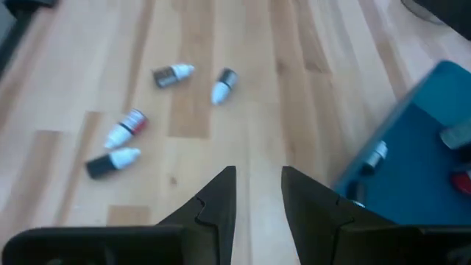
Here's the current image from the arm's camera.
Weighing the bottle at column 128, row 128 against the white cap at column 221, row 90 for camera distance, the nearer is the bottle.
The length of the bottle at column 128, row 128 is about 2 in.
